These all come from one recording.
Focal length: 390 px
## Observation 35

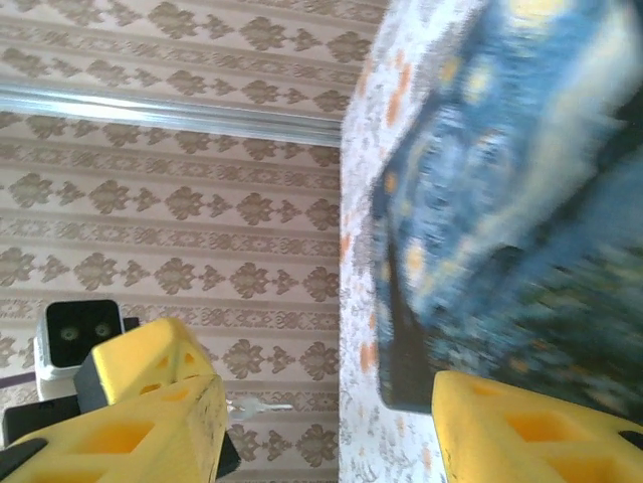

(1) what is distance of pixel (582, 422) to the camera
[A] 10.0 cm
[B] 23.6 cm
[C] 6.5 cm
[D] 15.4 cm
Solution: [C]
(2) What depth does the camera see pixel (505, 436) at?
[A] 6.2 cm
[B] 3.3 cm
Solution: [A]
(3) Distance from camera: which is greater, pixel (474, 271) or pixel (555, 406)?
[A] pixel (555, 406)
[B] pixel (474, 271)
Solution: [B]
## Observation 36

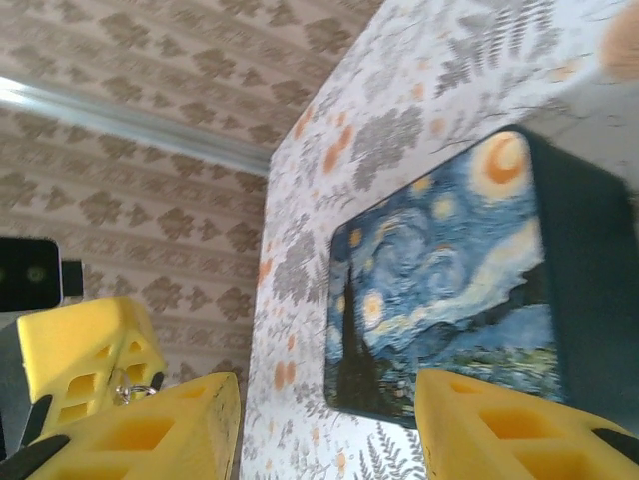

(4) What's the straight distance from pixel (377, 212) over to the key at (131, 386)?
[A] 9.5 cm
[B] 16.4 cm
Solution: [B]
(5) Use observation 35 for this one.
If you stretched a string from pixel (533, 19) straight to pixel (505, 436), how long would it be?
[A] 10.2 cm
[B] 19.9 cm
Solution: [A]
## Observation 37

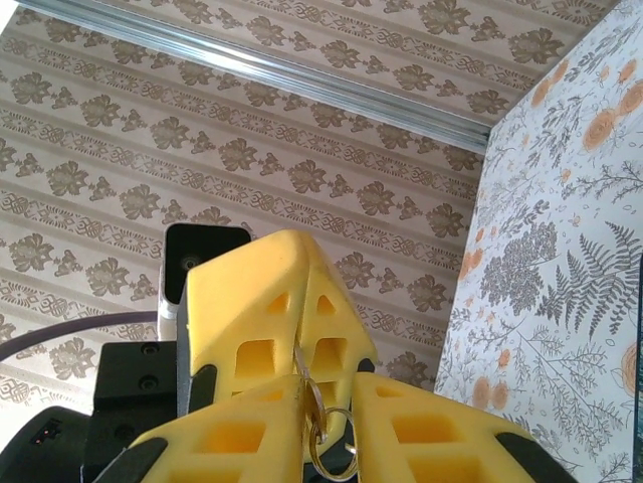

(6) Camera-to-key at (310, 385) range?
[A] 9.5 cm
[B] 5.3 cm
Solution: [A]
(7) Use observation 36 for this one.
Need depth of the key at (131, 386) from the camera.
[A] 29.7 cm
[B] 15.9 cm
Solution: [B]
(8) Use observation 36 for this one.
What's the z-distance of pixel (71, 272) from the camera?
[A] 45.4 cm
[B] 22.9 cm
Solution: [B]
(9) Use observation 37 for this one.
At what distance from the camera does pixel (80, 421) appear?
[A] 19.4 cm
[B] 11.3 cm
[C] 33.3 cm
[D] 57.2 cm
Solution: [A]
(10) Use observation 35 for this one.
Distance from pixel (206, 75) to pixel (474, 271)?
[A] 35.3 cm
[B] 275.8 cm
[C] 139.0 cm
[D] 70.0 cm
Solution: [D]
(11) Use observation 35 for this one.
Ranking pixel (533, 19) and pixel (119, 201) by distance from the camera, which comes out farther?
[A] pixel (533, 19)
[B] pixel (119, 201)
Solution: [B]
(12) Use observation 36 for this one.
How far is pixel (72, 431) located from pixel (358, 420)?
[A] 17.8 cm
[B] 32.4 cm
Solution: [B]
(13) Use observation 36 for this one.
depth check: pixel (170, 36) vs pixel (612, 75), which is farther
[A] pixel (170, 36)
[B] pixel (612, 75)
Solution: [A]
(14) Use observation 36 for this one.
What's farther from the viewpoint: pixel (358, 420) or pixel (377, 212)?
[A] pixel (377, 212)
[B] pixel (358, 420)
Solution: [B]
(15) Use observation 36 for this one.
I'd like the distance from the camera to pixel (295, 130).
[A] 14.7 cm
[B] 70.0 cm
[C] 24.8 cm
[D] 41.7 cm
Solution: [B]
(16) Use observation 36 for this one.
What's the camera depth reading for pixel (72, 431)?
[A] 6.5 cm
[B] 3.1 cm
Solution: [A]
